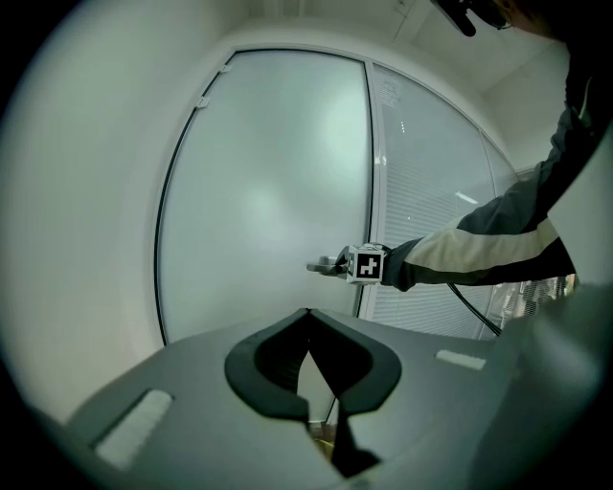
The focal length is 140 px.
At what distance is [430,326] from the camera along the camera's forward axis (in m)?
0.553

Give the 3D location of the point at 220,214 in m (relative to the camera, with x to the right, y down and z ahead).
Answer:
(-0.317, -0.104, 0.481)

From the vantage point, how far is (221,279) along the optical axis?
0.480 metres

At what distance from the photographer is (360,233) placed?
524 mm

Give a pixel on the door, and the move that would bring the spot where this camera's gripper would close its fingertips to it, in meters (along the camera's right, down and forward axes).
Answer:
(269, 191), offset (-0.142, -0.238, 0.387)

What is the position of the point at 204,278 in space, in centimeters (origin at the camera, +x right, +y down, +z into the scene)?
(-38.8, 13.7, 47.3)

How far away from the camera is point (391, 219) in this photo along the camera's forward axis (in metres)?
0.515

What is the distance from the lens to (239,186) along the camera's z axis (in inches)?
19.21

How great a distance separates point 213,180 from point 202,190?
0.059 meters

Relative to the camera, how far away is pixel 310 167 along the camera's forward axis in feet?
1.669

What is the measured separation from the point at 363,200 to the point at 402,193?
0.606 feet

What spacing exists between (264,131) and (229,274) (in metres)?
0.583

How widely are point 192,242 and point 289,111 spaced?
0.683 meters

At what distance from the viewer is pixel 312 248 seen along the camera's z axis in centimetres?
51.1

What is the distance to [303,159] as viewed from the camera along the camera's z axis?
50.7 cm
